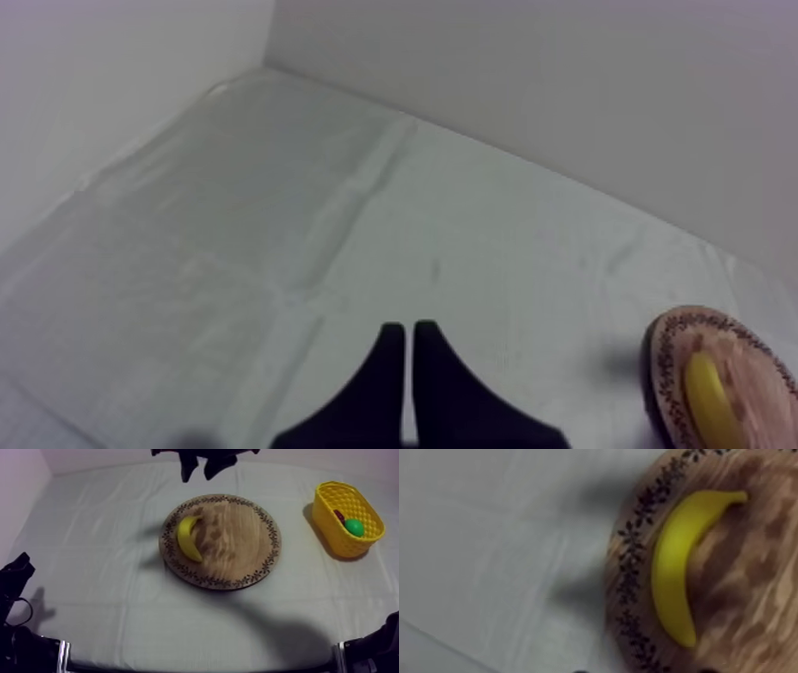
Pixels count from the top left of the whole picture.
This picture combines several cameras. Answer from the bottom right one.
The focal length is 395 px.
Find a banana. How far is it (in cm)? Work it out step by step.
Position in the image: (674, 566)
Endpoints: (663, 627), (712, 489)
Size in pixels = sqrt((712 - 663)**2 + (627 - 489)**2) = 146 px
Physical size ~ 13.0 cm
Distance from the camera = focal length * physical size / size in pixels = 395 * 13.0 / 146 = 35.2 cm
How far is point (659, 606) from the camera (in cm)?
34.3
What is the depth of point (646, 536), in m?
0.36
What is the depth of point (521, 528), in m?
0.39
